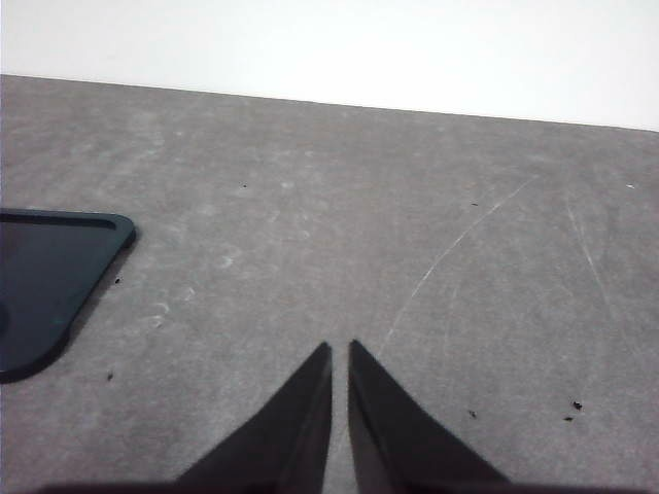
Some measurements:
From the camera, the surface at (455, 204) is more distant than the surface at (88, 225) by 98 millimetres.
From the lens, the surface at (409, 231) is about 414 millimetres away.
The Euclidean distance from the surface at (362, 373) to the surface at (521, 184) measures 471 millimetres.
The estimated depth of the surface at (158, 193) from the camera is 428 millimetres.
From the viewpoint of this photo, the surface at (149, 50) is 675 millimetres away.
